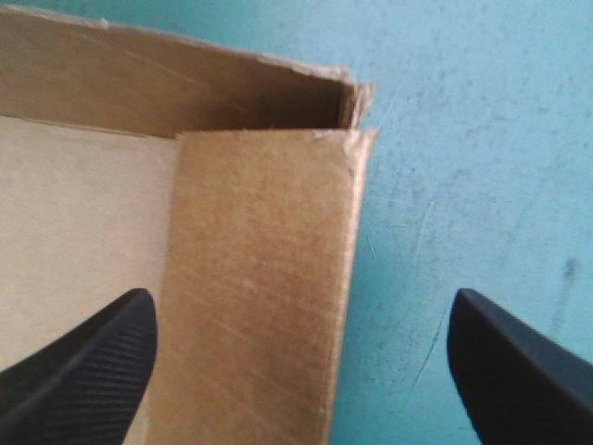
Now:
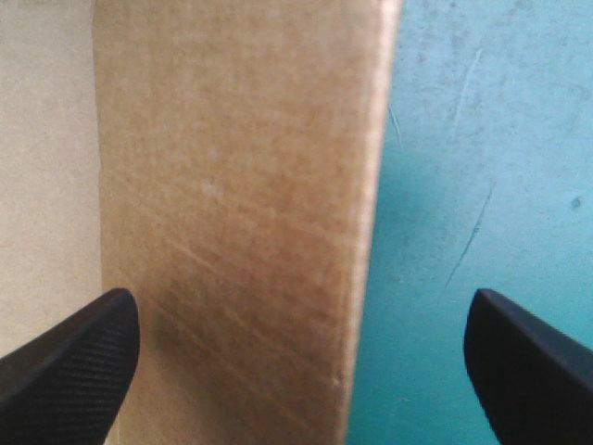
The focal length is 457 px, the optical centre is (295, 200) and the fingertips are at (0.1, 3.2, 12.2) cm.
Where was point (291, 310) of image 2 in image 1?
[296, 363]
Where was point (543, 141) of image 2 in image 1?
[483, 271]
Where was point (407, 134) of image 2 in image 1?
[381, 259]
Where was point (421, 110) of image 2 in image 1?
[391, 242]
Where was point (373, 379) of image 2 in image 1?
out of view
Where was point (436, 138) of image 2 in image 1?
[403, 263]
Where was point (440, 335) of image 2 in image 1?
[409, 432]
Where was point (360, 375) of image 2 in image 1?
out of view
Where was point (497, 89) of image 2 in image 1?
[447, 230]
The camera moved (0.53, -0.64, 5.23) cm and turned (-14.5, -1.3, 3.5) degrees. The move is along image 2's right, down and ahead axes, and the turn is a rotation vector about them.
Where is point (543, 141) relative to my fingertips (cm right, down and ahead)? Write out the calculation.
Same point in image 1: (483, 271)
Lens distortion: small
Corrected for the turn = (483, 271) rotated by (14.5, 1.3, -3.5) degrees = (495, 143)
Parallax in x = 495 - 543 = -48 px
Pixels from centre = 495 - 295 = 200 px
Depth = (focal length · move right - pixels from centre · move ahead) / parallax = (457 · 0.53 - 200 · 5.23) / (-48) = (242.21 - 1046) / (-48) = -803.79 / (-48) = 16.7 cm
Right of the camera = (x - centre x) · depth / focal length = (543 - 295) · 16.7 / 457 = 9.1 cm
Down from the camera = (y - centre y) · depth / focal length = (141 - 200) · 16.7 / 457 = -2.2 cm
From the fingertips = (right, down, depth) - fingertips = (9.1, -2.2, 16.7) - (0.1, 3.2, 12.2) = (9.0, -5.4, 4.5) cm
If I closed now, would that point be between the fingertips? no
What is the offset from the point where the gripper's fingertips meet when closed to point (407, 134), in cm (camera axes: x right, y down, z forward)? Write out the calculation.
Same point in image 1: (381, 259)
Lens distortion: small
Corrected for the turn = (381, 259) rotated by (14.5, 1.3, -3.5) degrees = (392, 137)
Parallax in x = 392 - 407 = -15 px
Pixels from centre = 392 - 295 = 97 px
Depth = (focal length · move right - pixels from centre · move ahead) / parallax = (457 · 0.53 - 97 · 5.23) / (-15) = (242.21 - 507.31) / (-15) = -265.1 / (-15) = 17.7 cm
Right of the camera = (x - centre x) · depth / focal length = (407 - 295) · 17.7 / 457 = 4.3 cm
Down from the camera = (y - centre y) · depth / focal length = (134 - 200) · 17.7 / 457 = -2.6 cm
From the fingertips = (right, down, depth) - fingertips = (4.3, -2.6, 17.7) - (0.1, 3.2, 12.2) = (4.2, -5.8, 5.5) cm
If I closed now, would that point be between the fingertips? no
